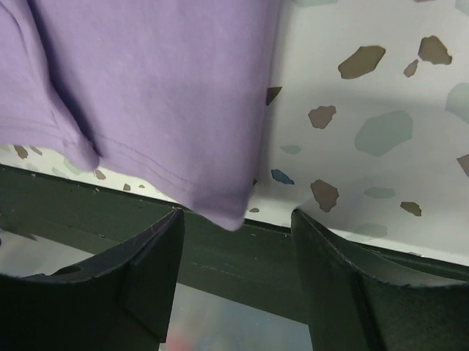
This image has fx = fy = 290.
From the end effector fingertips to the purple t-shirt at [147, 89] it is 7.3cm.
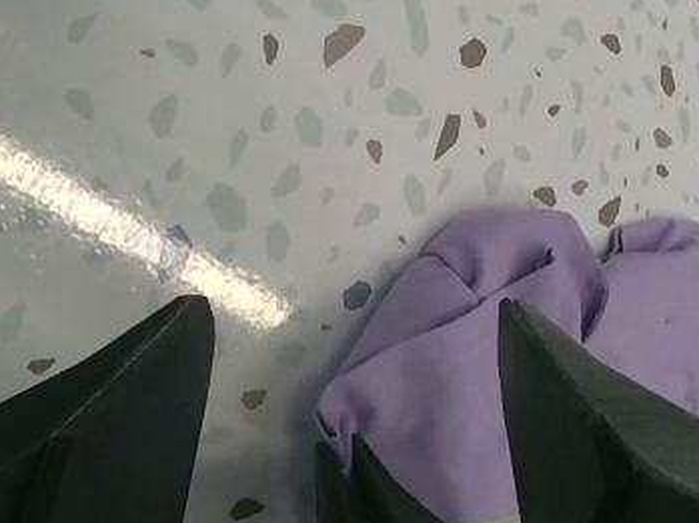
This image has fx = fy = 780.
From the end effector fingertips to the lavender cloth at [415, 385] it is 17.6cm.
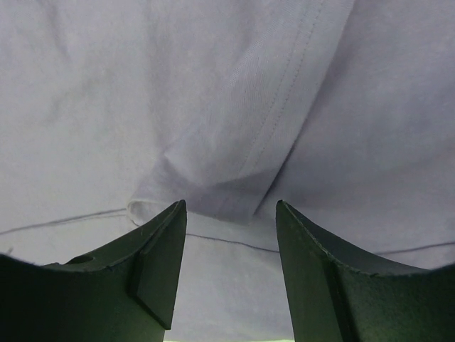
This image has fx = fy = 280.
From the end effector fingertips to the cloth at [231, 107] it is 5.6cm.
